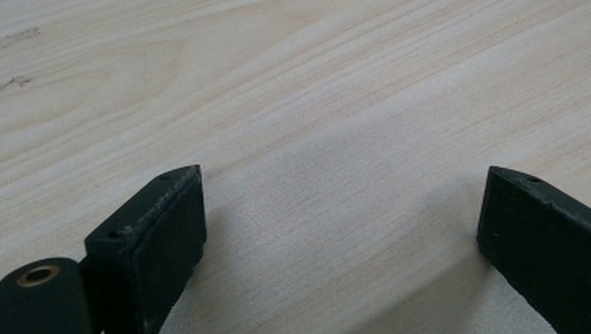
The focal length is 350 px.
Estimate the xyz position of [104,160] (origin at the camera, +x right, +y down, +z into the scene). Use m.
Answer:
(-0.066, -0.002, 0.125)

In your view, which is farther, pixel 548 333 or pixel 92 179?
pixel 92 179

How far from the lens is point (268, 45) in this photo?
145 mm

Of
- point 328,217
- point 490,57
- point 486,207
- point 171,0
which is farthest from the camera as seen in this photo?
point 171,0

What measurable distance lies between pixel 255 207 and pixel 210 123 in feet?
0.122

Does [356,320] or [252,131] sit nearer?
[356,320]

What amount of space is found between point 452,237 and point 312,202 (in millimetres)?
46

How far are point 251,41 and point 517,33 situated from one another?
0.114 meters

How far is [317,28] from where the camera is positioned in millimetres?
149

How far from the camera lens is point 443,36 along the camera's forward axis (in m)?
0.144

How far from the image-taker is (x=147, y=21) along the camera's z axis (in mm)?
154

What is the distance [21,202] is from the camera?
119mm

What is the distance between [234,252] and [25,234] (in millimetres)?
67

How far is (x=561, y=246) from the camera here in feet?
0.209

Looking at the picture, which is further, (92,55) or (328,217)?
(92,55)

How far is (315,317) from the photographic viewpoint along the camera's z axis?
0.329 feet

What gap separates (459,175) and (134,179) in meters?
0.110

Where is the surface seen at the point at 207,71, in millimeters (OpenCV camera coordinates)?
(-35, -38, 140)

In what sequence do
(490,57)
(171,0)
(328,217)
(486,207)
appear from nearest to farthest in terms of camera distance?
(486,207)
(328,217)
(490,57)
(171,0)

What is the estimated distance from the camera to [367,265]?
0.106 metres

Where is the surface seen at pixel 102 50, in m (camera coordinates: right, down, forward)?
(-0.080, -0.048, 0.148)

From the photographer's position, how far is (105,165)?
124 millimetres

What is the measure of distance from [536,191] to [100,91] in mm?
147
